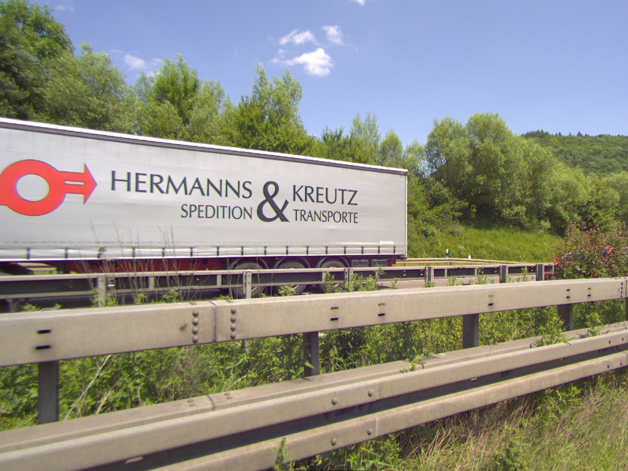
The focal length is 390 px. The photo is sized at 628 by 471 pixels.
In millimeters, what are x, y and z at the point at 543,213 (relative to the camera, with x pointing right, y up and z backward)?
(26194, 2456, -42570)

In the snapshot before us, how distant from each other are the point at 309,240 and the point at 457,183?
30.6 meters

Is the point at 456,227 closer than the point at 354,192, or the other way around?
the point at 354,192

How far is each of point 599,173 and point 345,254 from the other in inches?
2084

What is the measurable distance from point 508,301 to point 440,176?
33222 mm

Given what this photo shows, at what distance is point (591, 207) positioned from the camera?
1773 inches

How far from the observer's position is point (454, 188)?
3579 centimetres

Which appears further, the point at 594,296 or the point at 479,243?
the point at 479,243

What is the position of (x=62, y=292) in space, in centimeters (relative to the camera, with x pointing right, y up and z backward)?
(-221, -48, -355)

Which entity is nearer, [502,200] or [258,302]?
[258,302]

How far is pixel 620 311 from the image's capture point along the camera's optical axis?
4.13 metres

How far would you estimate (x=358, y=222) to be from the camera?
12502 mm

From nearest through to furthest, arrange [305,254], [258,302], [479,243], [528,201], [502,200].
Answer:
[258,302]
[305,254]
[479,243]
[502,200]
[528,201]

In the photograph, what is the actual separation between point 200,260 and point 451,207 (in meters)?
28.7

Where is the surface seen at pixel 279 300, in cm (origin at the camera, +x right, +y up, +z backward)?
(-88, -160, -1005)

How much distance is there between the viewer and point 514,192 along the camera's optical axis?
3698 centimetres

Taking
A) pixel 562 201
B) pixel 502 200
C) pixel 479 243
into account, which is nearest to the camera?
pixel 479 243

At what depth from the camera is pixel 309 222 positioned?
11.8 meters

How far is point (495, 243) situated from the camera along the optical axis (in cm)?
3294

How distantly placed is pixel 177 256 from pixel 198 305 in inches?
70.2

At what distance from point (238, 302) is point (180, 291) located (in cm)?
645

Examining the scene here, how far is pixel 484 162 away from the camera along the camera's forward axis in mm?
35295

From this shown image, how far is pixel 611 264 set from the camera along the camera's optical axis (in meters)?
5.53
